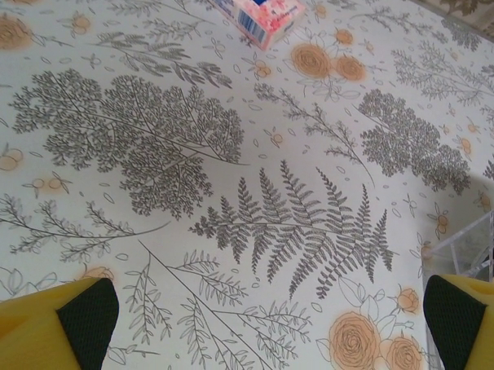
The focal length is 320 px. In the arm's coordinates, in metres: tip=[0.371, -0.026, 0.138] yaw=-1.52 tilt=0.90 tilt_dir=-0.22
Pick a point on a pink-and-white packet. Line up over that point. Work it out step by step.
Pink-and-white packet: at (254, 7)
Where the gripper would land: (208, 301)
Gap right in the picture ≈ 0.021 m
Gap up in the picture ≈ 0.227 m
Picture right, in the arm's axes = (cos(yaw), sin(yaw)) = (cos(-1.52), sin(-1.52)) = (0.051, -0.999)
Picture up, in the arm's axes = (-sin(yaw), cos(yaw)) = (0.999, 0.051)
Move = gap right · picture right + gap up · picture up = 0.021 · (0.051, -0.999) + 0.227 · (0.999, 0.051) = (0.228, -0.009) m
Goal = tip + move = (0.371, -0.026) + (0.228, -0.009) = (0.599, -0.035) m
Length of the move = √(0.228² + (-0.009)²) = 0.228 m
Lined up before moving (within 0.02 m)? 0.228 ≥ 0.02, so no
